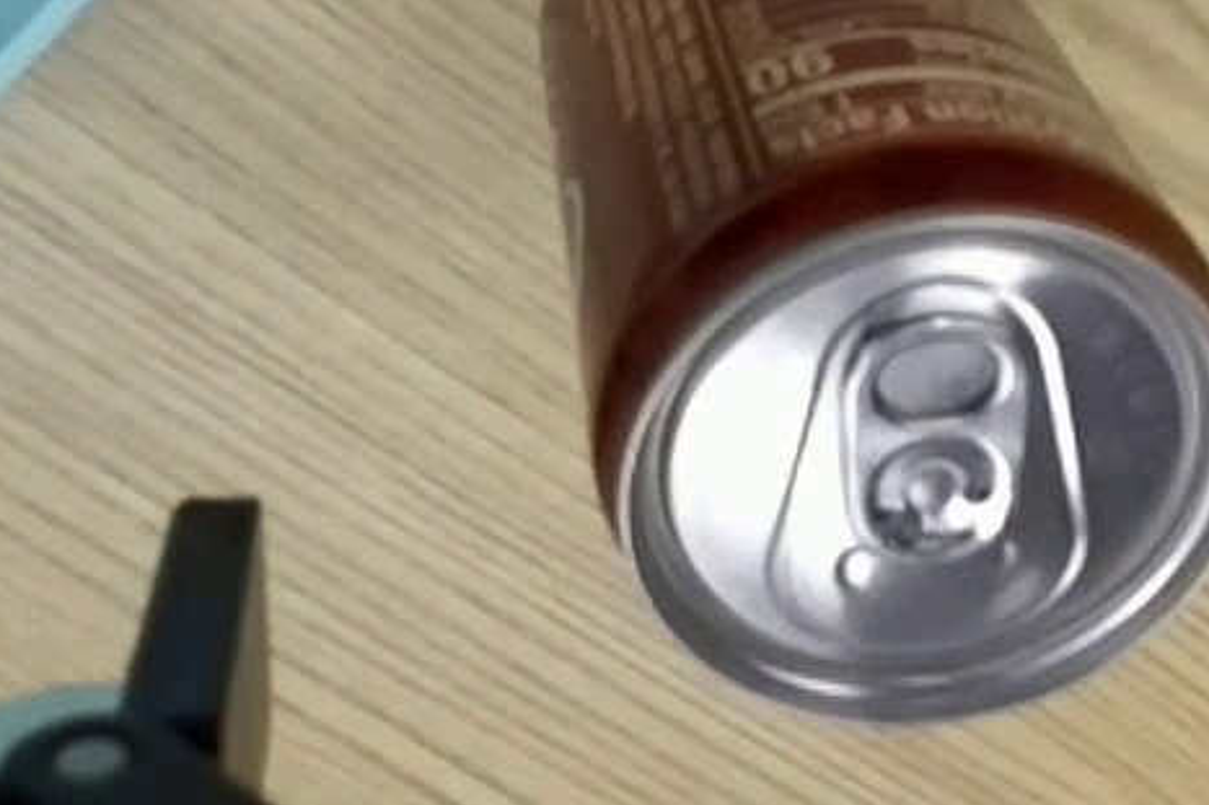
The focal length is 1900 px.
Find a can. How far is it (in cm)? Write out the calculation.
Pixel: (904, 314)
Opposite edges: (594, 459), (1093, 107)
Span in pixels = sqrt((1093 - 594)^2 + (459 - 107)^2) = 611 px
Physical span: about 5.3 cm
Depth = focal length * physical span / span in pixels = 1900 * 5.3 / 611 = 16.5 cm
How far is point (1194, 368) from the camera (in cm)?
15.4
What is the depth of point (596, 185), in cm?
18.5
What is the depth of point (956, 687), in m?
0.166
